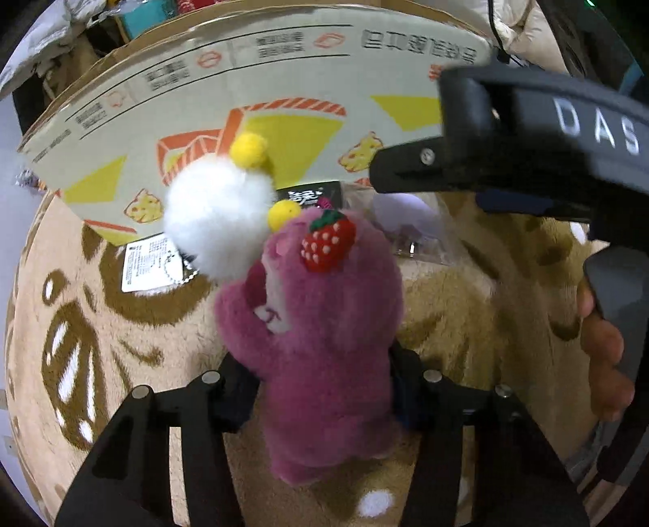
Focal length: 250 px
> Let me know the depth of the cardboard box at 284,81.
The cardboard box at 284,81 sits about 76 mm away.
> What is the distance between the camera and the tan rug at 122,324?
Its depth is about 122 mm.
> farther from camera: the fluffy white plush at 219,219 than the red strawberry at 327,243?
yes
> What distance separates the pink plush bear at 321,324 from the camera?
It's about 74 mm away.
